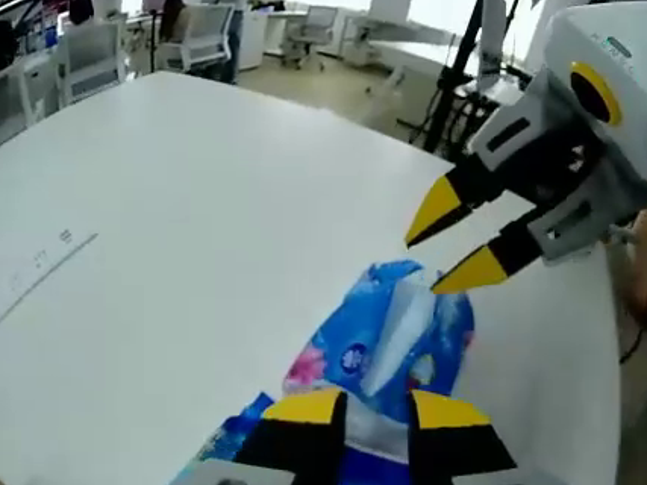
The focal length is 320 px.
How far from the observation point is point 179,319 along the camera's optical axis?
24.1 cm

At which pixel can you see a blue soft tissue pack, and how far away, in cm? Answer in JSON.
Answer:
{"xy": [388, 337], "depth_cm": 18.5}

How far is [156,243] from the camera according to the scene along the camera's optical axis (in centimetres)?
29.7

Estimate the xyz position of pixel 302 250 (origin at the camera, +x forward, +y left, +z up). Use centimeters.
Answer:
(31.1, 2.1, -0.8)

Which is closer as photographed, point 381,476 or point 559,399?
point 381,476

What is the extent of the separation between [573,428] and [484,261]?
0.20 m

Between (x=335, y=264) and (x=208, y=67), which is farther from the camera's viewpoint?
(x=208, y=67)

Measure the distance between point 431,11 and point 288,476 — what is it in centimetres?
443.6

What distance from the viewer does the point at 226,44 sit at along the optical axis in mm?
2313

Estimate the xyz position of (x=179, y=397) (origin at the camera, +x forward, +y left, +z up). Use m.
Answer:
(0.193, 0.107, -0.108)

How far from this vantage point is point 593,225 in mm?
112

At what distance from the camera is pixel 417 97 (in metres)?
2.14

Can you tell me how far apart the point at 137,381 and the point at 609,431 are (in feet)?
1.34

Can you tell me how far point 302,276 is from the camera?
28.8 cm

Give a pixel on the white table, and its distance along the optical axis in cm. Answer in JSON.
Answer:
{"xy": [179, 226], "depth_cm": 31.8}

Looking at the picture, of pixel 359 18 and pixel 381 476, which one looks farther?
pixel 359 18

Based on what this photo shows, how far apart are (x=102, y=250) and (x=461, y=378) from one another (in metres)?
0.36

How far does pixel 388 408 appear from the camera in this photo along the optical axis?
0.16m

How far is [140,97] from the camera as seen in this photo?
605 millimetres
